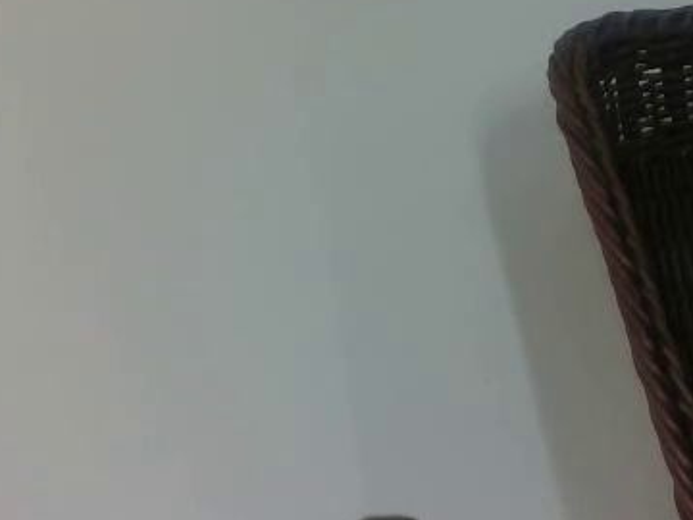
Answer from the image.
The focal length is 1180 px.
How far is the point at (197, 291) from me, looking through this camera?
0.505 m.
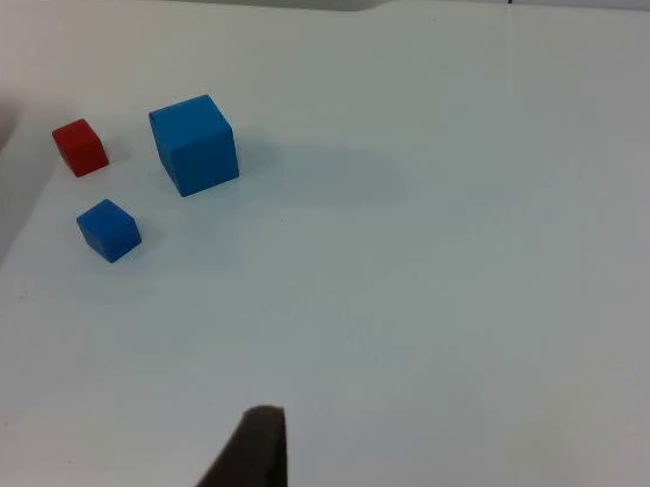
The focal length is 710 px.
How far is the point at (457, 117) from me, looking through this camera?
0.613 m.
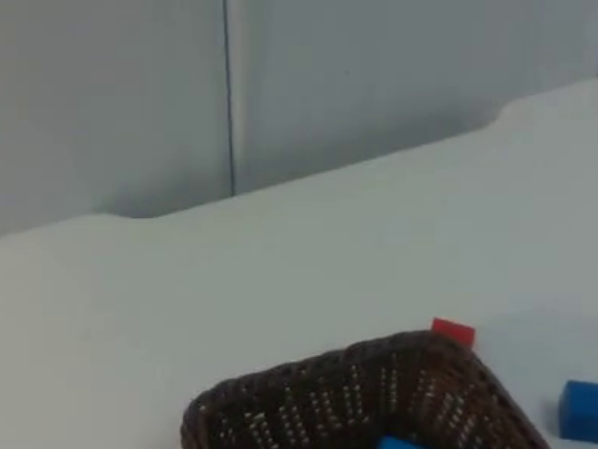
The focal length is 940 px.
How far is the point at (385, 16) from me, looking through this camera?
0.825 m.
